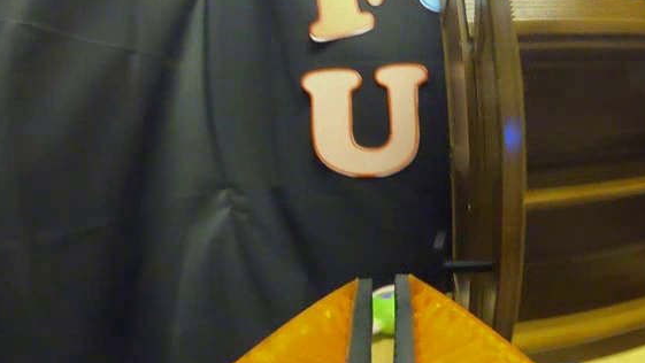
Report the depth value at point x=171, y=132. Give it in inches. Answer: It's roughly 32.0 in from the lens.
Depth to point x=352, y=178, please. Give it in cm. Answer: I'd say 102.6 cm.
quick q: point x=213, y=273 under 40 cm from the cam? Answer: no
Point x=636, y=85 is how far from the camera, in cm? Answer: It's roughly 60.2 cm from the lens.
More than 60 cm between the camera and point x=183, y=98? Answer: yes
